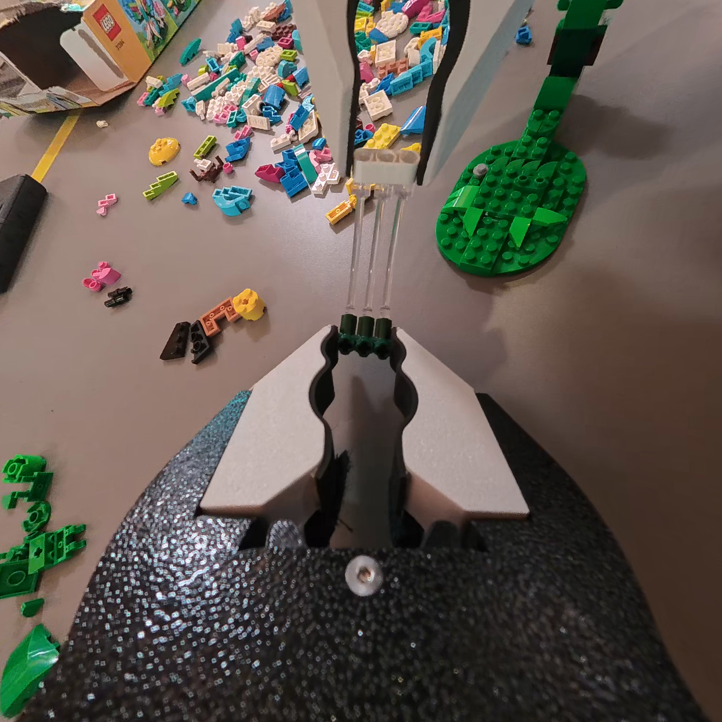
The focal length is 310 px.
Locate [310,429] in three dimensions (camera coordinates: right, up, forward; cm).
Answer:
(-1.3, -1.8, 8.1)

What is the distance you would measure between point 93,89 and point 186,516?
1.848ft

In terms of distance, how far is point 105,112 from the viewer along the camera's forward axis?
1.152 feet

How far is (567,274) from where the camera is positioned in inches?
5.91

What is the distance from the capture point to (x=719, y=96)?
0.163 metres

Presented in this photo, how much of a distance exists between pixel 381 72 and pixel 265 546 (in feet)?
1.042

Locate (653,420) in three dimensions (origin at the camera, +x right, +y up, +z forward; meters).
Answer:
(0.114, -0.023, 0.120)

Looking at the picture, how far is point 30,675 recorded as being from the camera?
136 mm

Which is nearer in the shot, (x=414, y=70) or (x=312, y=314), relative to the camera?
(x=312, y=314)

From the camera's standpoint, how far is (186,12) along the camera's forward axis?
38.7 centimetres

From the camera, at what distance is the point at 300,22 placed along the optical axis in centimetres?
8.2

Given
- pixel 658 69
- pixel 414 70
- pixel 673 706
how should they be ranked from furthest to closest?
1. pixel 414 70
2. pixel 658 69
3. pixel 673 706

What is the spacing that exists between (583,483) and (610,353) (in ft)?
0.187

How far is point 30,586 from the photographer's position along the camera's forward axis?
6.24 inches

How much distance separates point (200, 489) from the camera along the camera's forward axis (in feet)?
0.218

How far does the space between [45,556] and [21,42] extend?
563mm

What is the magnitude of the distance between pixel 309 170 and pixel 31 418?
253mm

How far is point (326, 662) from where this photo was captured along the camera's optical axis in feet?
0.134

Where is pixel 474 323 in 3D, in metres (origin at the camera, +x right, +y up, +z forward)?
(0.056, 0.018, 0.153)

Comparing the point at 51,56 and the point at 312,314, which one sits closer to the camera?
the point at 312,314

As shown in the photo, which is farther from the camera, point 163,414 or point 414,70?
point 414,70

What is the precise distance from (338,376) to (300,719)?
129mm

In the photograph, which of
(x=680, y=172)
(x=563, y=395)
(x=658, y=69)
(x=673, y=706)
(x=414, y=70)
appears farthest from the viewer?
(x=414, y=70)
